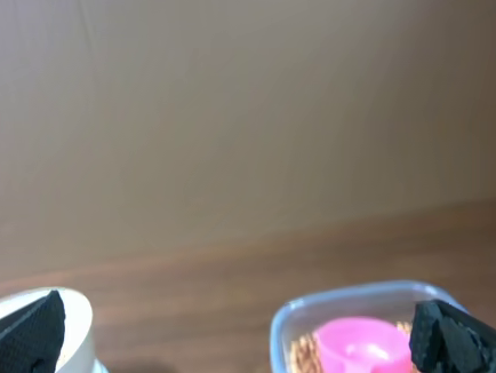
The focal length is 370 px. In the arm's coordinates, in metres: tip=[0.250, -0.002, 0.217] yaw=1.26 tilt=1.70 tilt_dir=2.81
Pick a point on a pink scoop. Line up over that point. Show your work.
Pink scoop: pixel (364, 348)
Where the gripper would land: below the picture
Error right in the picture ≈ 0.068 m
Error up in the picture ≈ 0.185 m
Picture right, in the arm's axes = (cos(yaw), sin(yaw)) = (cos(1.26), sin(1.26)) = (0.306, 0.952)
Picture up, in the arm's axes = (-sin(yaw), cos(yaw)) = (-0.952, 0.306)
Move = error right × picture right + error up × picture up = 0.068 × (0.306, 0.952) + 0.185 × (-0.952, 0.306) = (-0.155, 0.121) m
Target = tip + move = (0.250, -0.002) + (-0.155, 0.121) = (0.095, 0.119) m
Distance to move = √((-0.155)² + 0.121²) = 0.197 m
Lined up already (within 0.02 m)? 0.197 ≥ 0.02, so no
